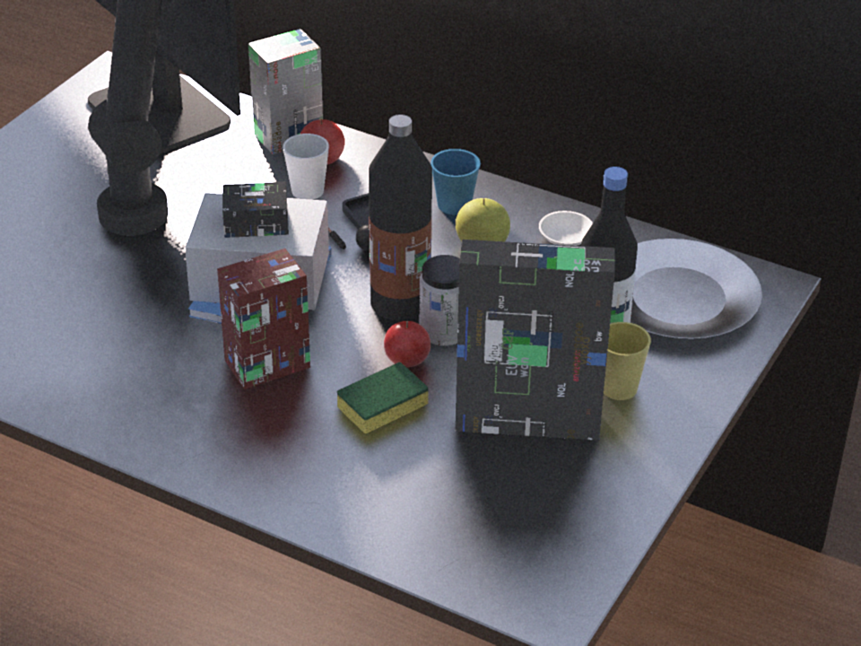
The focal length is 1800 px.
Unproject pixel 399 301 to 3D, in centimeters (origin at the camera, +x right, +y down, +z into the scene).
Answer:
(-4.4, -3.0, 257.0)

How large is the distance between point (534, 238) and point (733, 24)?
1.714 ft

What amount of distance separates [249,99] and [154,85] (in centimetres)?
16.2

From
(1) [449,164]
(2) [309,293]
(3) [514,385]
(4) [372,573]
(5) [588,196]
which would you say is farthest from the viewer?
(5) [588,196]

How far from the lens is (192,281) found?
2.575 metres

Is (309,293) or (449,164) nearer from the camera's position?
(309,293)

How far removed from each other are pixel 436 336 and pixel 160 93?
2.505 ft

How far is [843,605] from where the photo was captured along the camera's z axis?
3392mm

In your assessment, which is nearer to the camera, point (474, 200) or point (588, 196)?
point (474, 200)

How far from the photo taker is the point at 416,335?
2.478 meters

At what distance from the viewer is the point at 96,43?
4970 millimetres

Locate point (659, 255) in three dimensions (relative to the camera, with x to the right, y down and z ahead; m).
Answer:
(0.343, -0.101, 2.701)

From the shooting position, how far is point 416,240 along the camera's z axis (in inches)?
98.76

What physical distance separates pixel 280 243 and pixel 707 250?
64.6 centimetres

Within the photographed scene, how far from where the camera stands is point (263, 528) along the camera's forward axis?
2.267 meters

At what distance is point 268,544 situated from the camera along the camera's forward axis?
227.4 centimetres

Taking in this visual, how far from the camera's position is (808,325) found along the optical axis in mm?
3201
